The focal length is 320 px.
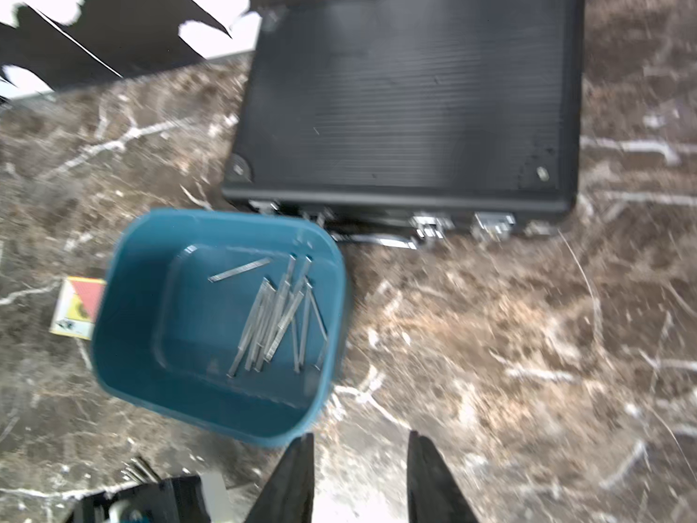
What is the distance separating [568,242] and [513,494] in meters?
0.190

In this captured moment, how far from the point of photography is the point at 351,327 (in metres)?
0.297

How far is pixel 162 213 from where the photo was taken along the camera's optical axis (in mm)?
311

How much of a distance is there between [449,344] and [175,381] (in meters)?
0.270

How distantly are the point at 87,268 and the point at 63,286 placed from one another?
0.144 ft

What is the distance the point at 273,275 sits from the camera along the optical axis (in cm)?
33.1

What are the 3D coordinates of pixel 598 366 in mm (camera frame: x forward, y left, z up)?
(233, -190, -74)

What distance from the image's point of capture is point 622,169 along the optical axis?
0.845 ft

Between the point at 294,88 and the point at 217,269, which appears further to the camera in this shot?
the point at 217,269

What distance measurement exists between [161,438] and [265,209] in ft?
0.822

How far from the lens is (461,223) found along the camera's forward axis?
24.8 centimetres

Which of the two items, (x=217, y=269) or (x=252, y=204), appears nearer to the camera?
(x=252, y=204)

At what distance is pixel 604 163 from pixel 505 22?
5.38 inches

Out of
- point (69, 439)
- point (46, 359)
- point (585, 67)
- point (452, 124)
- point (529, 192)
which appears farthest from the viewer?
point (46, 359)

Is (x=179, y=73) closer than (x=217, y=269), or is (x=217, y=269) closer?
(x=217, y=269)

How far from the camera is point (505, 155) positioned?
0.748 ft

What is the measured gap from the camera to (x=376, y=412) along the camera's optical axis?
0.274 m

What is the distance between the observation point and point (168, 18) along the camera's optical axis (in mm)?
414

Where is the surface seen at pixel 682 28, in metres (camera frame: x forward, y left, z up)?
(0.267, -0.288, 0.187)

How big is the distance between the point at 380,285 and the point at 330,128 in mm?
139

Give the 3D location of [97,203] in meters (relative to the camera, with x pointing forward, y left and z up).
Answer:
(0.440, 0.342, 0.073)

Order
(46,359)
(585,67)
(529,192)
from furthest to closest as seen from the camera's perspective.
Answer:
(46,359), (585,67), (529,192)

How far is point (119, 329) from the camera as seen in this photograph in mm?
318
